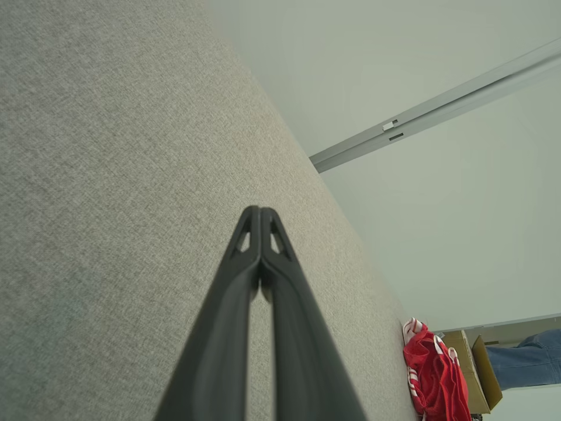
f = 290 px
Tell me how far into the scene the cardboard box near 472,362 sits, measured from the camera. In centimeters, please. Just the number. 114.0
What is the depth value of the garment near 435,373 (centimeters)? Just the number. 44.7
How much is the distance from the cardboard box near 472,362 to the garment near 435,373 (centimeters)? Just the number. 91.4
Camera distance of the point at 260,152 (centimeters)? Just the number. 28.8
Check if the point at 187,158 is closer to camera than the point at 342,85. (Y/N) Y
